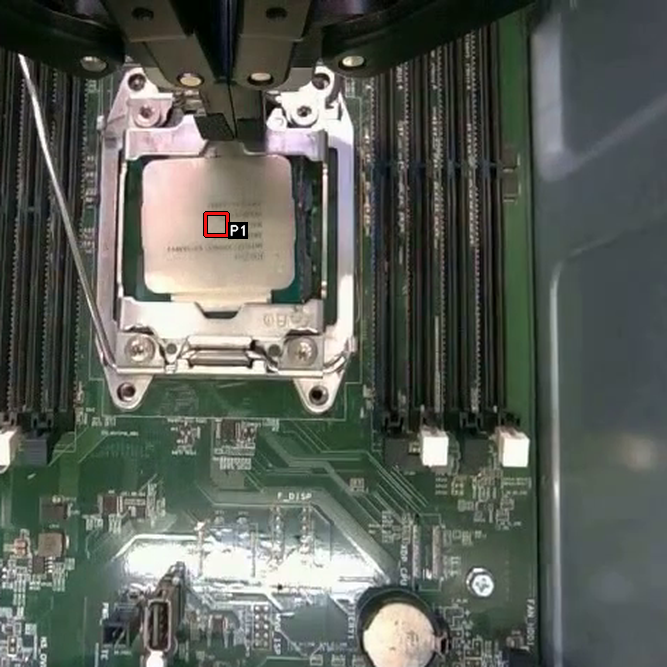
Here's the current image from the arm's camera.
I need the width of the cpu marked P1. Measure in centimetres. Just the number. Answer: 4.4
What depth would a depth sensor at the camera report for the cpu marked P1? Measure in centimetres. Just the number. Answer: 16.0
